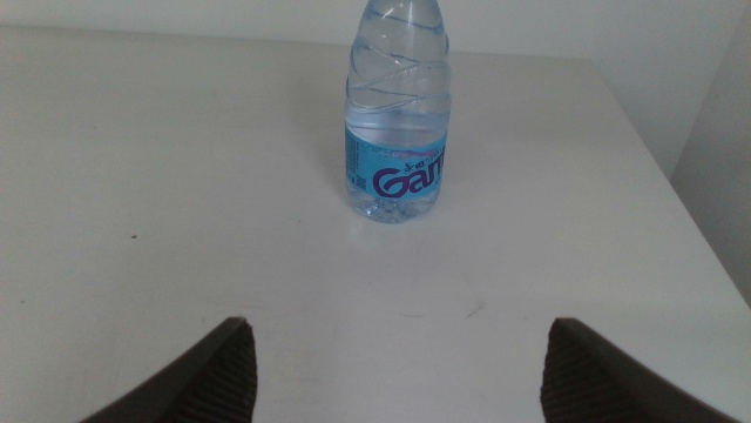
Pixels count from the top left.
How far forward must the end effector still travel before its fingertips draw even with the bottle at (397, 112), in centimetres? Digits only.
20.5
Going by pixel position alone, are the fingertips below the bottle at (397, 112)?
Yes.
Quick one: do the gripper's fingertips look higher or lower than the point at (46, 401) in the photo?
Higher.
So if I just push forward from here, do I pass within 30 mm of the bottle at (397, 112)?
Yes.
